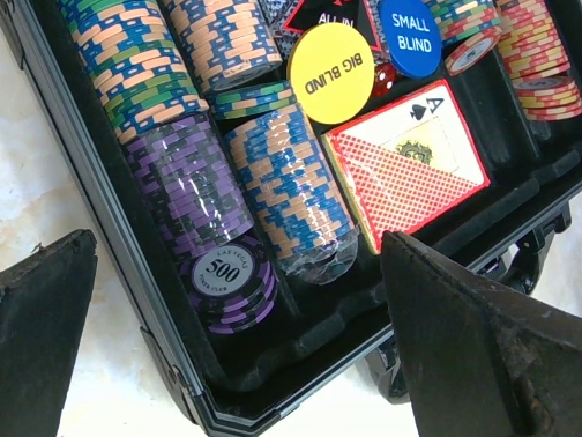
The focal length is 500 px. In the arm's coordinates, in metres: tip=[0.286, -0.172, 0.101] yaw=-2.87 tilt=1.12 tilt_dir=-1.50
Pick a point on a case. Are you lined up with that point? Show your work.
Case: at (240, 378)
Where the gripper would land if it went straight down: (191, 253)
Error right in the image ≈ 0.023 m
Error up in the image ≈ -0.048 m
Image right, in the arm's axes = (cos(yaw), sin(yaw)) = (cos(-2.87), sin(-2.87)) = (-0.963, -0.268)
Image up, in the arm's axes = (-sin(yaw), cos(yaw)) = (0.268, -0.963)
Move = error right × image right + error up × image up = 0.023 × (-0.963, -0.268) + (-0.048) × (0.268, -0.963) = (-0.035, 0.040) m
Goal = tip + move = (0.286, -0.172) + (-0.035, 0.040) = (0.251, -0.132) m
Length of the move = √((-0.035)² + 0.040²) = 0.053 m
Lined up (within 0.02 m)? 0.053 ≥ 0.02, so no
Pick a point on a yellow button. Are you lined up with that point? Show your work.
Yellow button: at (331, 60)
Where the gripper would land if it went straight down: (191, 253)
Error right in the image ≈ 0.068 m
Error up in the image ≈ 0.092 m
Image right, in the arm's axes = (cos(yaw), sin(yaw)) = (cos(-2.87), sin(-2.87)) = (-0.963, -0.268)
Image up, in the arm's axes = (-sin(yaw), cos(yaw)) = (0.268, -0.963)
Move = error right × image right + error up × image up = 0.068 × (-0.963, -0.268) + 0.092 × (0.268, -0.963) = (-0.041, -0.107) m
Goal = tip + move = (0.286, -0.172) + (-0.041, -0.107) = (0.245, -0.279) m
Length of the move = √((-0.041)² + (-0.107)²) = 0.115 m
Lined up (within 0.02 m)? 0.115 ≥ 0.02, so no
